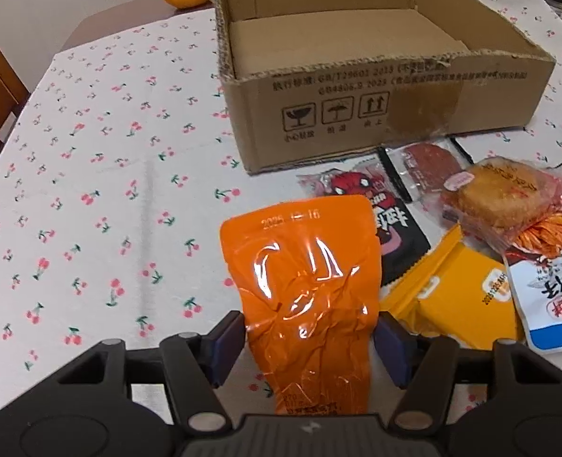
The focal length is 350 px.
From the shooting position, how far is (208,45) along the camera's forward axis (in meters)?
0.358

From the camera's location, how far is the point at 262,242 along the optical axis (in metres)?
0.142

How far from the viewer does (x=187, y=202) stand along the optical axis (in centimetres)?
23.4

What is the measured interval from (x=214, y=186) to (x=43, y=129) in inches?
9.47

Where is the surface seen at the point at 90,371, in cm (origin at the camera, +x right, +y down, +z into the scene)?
(-5.3, 3.9, 8.1)

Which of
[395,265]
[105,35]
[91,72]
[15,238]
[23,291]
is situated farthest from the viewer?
[105,35]

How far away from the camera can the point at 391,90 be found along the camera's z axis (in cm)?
19.9

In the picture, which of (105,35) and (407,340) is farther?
(105,35)

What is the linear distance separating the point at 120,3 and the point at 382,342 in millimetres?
1389

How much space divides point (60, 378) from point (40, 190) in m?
0.253

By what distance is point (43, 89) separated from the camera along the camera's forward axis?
362 millimetres

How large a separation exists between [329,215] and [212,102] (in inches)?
8.03

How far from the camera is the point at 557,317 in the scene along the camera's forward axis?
0.375ft

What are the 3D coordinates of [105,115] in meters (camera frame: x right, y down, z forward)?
(-0.174, -0.110, 0.302)

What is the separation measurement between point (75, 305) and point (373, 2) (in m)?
0.452

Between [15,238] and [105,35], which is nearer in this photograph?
[15,238]

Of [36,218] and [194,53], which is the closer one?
[36,218]

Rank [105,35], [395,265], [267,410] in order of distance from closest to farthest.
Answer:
[267,410], [395,265], [105,35]

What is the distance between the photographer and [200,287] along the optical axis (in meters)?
0.199

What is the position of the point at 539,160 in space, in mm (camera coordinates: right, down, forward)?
(217, -60, 235)

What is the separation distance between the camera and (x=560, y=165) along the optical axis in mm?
231

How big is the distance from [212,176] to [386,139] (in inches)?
4.97

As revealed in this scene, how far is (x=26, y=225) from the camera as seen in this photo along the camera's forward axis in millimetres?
237
